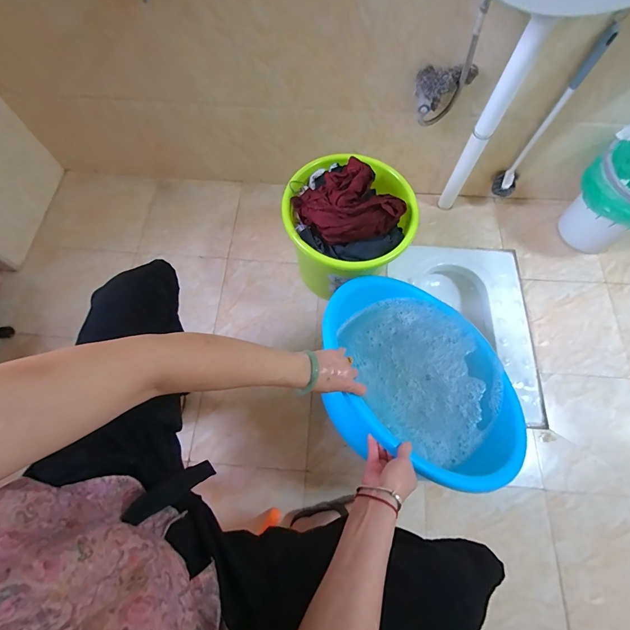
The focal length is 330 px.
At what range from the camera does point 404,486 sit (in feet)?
1.443

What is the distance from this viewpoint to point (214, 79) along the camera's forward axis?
33.81 inches

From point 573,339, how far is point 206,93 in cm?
126.2

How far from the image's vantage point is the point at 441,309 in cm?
87.4

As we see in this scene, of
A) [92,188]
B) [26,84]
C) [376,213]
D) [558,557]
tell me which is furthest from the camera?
[92,188]

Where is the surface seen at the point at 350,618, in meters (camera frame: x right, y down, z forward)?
(0.035, 0.304, 0.331)

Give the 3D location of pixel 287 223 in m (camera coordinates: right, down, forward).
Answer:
(-0.064, -0.211, 0.749)

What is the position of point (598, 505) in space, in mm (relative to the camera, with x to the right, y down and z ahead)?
(678, 456, 791)

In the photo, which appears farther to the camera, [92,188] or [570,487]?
[92,188]

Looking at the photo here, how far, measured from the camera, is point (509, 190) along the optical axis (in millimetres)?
1067

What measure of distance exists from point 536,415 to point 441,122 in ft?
2.778

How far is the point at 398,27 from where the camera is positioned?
729 millimetres

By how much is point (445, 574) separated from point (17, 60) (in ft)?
4.907

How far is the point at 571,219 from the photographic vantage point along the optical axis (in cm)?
105.4

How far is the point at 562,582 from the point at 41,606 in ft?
3.330

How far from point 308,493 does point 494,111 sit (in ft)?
3.440

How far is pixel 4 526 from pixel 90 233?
1093mm

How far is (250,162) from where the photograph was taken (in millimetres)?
1112

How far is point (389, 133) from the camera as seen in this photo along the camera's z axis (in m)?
0.951

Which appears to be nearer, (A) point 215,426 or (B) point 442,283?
(A) point 215,426

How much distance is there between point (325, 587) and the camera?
1.189 ft

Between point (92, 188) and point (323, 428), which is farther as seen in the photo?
point (92, 188)

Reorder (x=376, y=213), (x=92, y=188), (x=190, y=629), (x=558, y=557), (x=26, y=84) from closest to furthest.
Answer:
(x=190, y=629) < (x=376, y=213) < (x=558, y=557) < (x=26, y=84) < (x=92, y=188)
